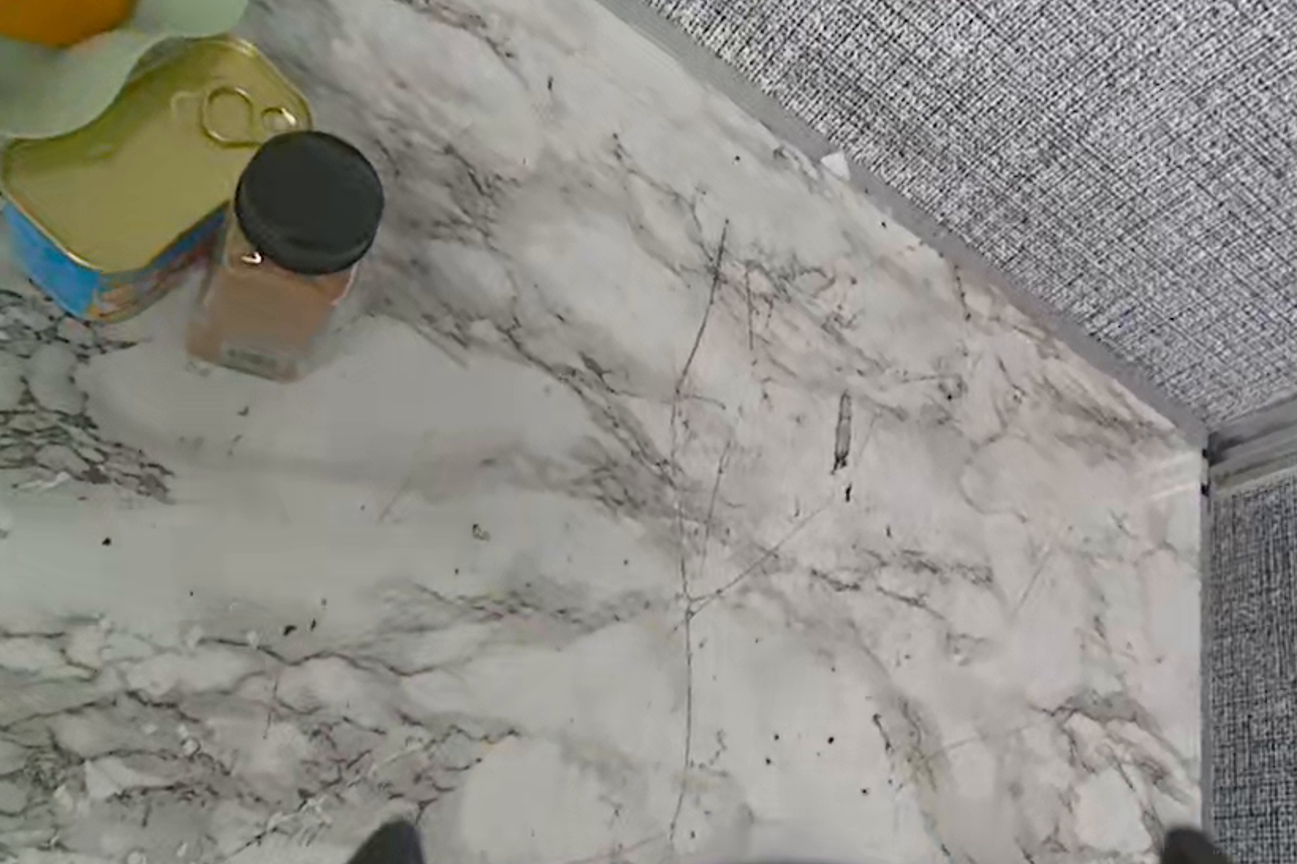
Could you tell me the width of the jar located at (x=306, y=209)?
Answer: 4.2 centimetres
